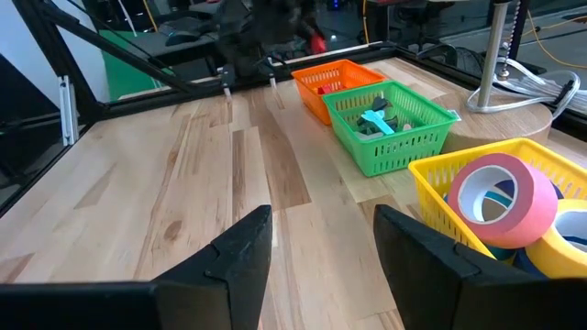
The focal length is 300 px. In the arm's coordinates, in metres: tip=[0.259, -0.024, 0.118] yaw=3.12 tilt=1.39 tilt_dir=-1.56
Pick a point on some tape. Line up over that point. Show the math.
Tape: at (500, 199)
Where the gripper would land: below the picture
Error right in the picture ≈ 0.134 m
Error up in the picture ≈ 0.104 m
Picture right, in the arm's axes = (cos(yaw), sin(yaw)) = (cos(3.12), sin(3.12)) = (-1.000, 0.022)
Picture up, in the arm's axes = (-sin(yaw), cos(yaw)) = (-0.022, -1.000)
Move = error right × picture right + error up × picture up = 0.134 × (-1.000, 0.022) + 0.104 × (-0.022, -1.000) = (-0.136, -0.101) m
Target = tip + move = (0.259, -0.024) + (-0.136, -0.101) = (0.123, -0.125) m
Distance to move = √((-0.136)² + (-0.101)²) = 0.169 m
Already lined up (within 0.02 m)? 0.169 ≥ 0.02, so no
